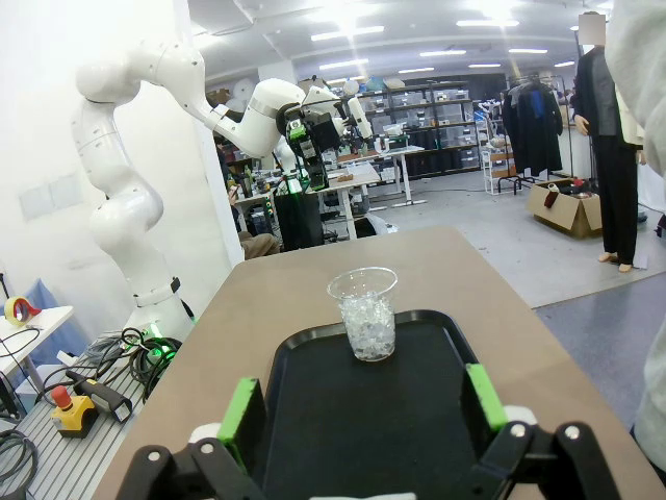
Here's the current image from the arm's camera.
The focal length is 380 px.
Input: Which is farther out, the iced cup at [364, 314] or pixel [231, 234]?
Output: Pixel [231, 234].
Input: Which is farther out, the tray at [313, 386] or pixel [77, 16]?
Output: Pixel [77, 16].
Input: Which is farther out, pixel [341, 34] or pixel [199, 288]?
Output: Pixel [341, 34].
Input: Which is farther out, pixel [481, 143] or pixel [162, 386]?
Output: Pixel [481, 143].
